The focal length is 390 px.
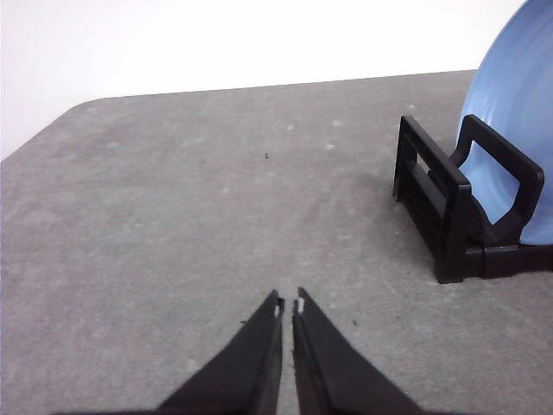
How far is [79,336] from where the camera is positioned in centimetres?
25.9

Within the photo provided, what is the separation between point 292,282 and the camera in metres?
0.29

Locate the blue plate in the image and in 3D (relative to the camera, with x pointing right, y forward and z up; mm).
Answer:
[510,130], at (190, 337, 65)

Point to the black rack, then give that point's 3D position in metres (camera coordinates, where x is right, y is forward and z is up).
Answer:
[450, 215], at (0.103, 0.250, -0.006)

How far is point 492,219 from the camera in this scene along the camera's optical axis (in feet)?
0.96

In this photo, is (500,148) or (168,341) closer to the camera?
(168,341)

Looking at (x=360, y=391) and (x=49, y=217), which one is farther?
(x=49, y=217)

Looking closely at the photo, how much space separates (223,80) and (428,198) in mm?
497

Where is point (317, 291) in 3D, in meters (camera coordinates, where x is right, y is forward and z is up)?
(0.021, 0.277, -0.060)

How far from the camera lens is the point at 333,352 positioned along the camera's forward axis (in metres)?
0.09

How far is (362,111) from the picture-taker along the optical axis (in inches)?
21.83

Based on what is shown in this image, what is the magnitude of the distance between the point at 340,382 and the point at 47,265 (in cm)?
32.2

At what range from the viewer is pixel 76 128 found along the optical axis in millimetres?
589

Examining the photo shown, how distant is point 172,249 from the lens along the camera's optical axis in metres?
0.33

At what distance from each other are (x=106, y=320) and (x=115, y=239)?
95mm

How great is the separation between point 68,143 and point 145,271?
326 mm

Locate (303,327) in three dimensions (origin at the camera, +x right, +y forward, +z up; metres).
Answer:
(0.004, 0.098, -0.030)

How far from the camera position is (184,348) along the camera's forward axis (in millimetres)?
245
